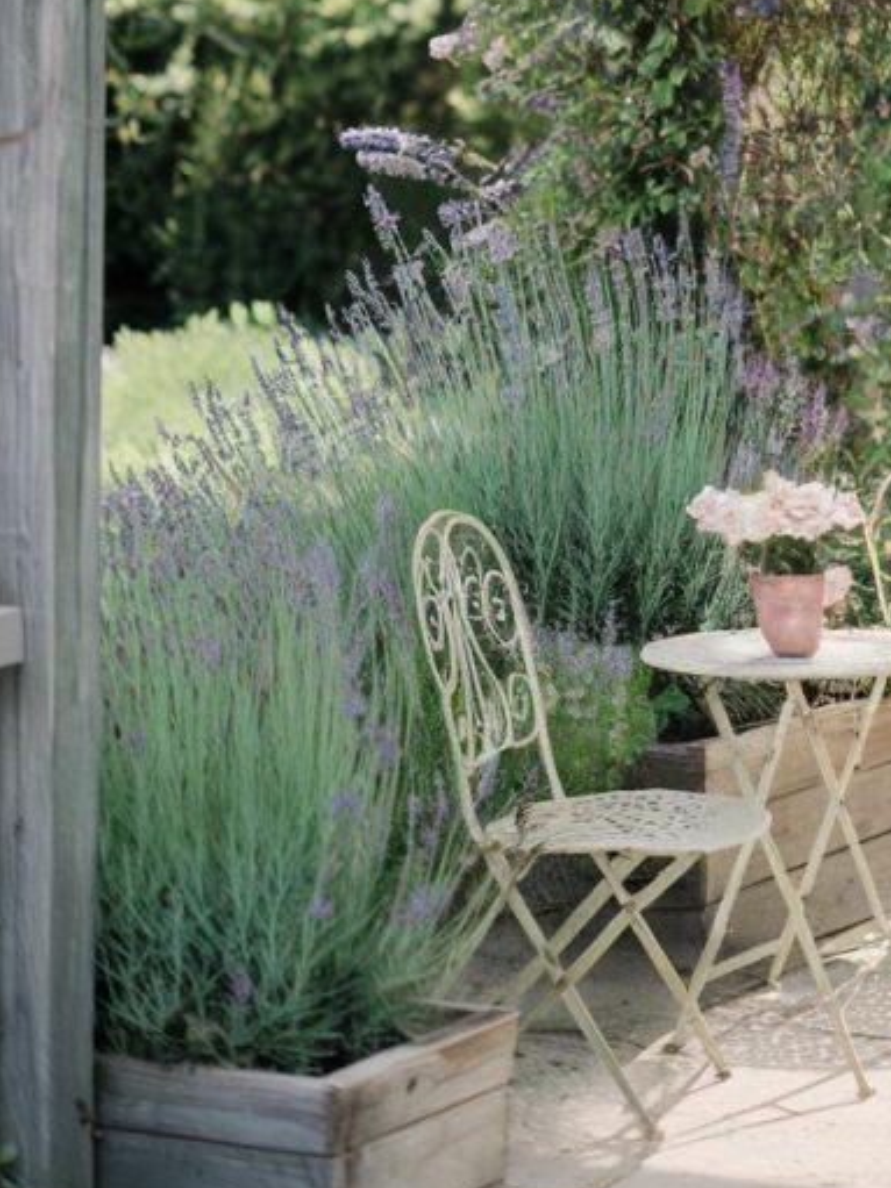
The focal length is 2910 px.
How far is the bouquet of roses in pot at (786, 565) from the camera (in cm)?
476.2
